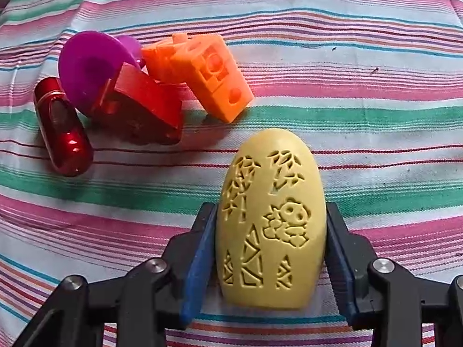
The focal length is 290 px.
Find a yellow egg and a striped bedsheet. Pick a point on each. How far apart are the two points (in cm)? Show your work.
Yellow egg: at (270, 236), depth ≈ 9.3 cm
Striped bedsheet: at (375, 26), depth ≈ 17.3 cm
Gap in the image plane ≈ 12.8 cm
Depth gap = 17.3 − 9.3 = 8.0 cm
Total distance = √(gap in the image plane² + depth gap²) = √(12.8² + 8.0²) = 15.1 cm
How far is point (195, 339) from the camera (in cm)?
9.5
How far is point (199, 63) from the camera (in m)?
0.116
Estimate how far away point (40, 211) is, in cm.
12.2
